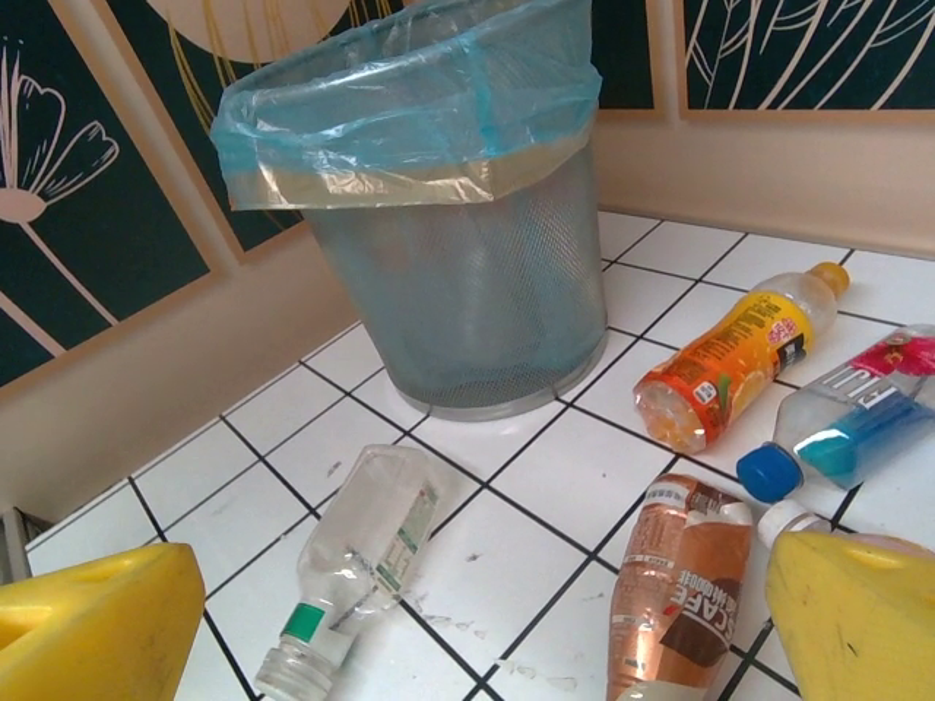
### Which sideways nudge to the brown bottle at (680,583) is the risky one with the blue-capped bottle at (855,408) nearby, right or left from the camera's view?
right

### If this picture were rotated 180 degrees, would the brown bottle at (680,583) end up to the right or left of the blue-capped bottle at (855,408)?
right

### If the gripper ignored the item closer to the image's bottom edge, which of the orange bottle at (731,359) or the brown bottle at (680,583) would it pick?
the orange bottle

